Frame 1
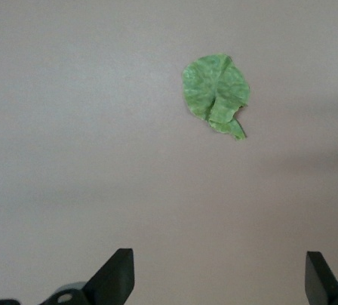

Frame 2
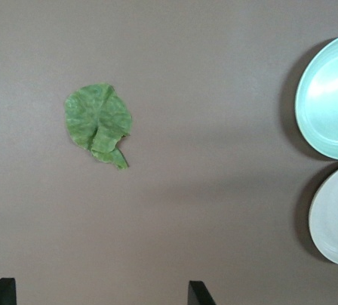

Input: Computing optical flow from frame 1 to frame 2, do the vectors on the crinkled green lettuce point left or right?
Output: left
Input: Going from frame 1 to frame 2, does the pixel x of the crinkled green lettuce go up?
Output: no
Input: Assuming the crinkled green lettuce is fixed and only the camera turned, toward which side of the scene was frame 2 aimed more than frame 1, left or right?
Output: right
